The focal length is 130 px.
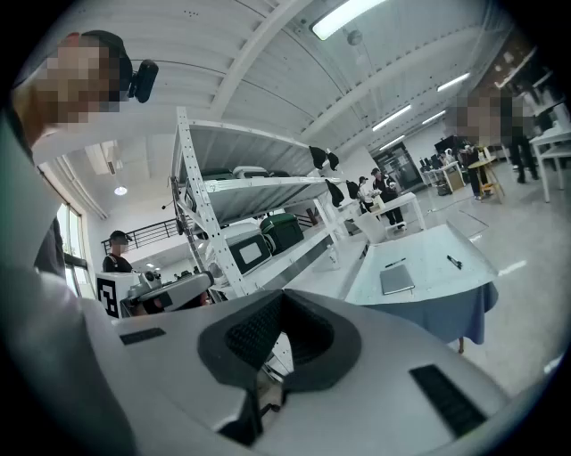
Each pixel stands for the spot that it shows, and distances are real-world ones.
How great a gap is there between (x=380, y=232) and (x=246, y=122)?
2.42m

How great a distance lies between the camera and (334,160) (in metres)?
1.57

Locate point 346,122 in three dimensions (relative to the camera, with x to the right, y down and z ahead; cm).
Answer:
(144.7, -252.8, 266.1)

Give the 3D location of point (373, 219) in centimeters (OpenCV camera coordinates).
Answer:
(116.3, -8.2, 164.3)

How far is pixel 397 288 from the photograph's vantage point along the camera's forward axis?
1.644ft

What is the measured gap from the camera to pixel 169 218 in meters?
3.48

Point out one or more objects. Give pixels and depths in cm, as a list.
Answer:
- microwave-like oven (243, 254): 62.4 cm

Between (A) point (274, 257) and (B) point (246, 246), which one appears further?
(A) point (274, 257)

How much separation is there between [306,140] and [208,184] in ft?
9.31

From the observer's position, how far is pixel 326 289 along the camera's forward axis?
85.8cm

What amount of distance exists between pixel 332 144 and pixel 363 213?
116.44 inches

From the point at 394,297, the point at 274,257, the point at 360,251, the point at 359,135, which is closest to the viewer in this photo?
the point at 394,297

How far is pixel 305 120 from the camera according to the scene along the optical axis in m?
2.24

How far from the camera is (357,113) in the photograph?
239.7 cm

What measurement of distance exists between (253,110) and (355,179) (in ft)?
14.67

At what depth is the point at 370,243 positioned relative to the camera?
4.537ft

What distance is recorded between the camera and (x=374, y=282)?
0.66 meters

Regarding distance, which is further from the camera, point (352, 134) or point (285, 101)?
point (352, 134)
